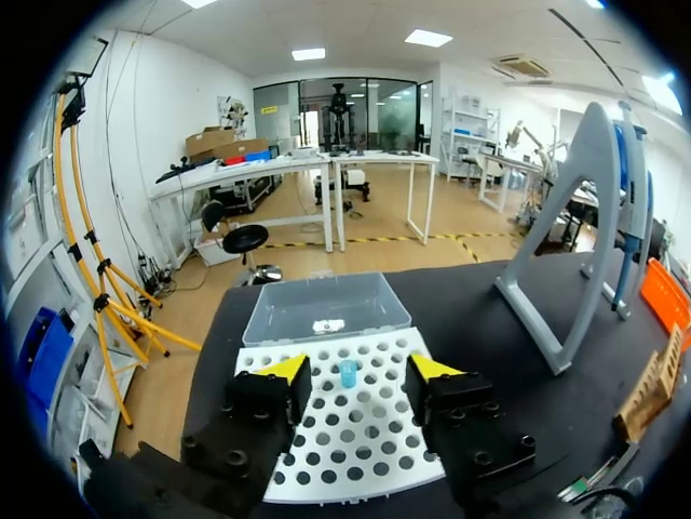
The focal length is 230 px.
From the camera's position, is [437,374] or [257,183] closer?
[437,374]

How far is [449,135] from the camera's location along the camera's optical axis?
358.8 centimetres

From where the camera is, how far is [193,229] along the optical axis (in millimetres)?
1741

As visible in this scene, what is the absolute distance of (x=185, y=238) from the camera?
1.82 metres

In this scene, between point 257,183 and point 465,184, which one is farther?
point 465,184

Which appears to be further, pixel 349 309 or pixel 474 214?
pixel 474 214

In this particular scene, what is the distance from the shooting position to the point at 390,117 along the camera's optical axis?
4.60 meters

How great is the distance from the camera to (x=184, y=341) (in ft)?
2.96

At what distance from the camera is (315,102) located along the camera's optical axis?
4.27 metres

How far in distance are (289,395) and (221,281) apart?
1763 millimetres

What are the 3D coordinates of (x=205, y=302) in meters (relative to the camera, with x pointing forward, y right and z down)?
(1.341, -1.059, 0.221)

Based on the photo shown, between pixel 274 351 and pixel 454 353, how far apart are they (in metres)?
0.17

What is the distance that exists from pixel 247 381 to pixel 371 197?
10.046ft

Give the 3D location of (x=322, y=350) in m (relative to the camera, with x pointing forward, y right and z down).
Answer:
(0.143, -0.023, 0.053)

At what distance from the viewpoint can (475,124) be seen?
3.46 m

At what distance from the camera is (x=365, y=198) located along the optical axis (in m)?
2.83

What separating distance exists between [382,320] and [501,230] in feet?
8.43

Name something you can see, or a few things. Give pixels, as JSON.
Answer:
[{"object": "tip box", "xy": [356, 455]}]
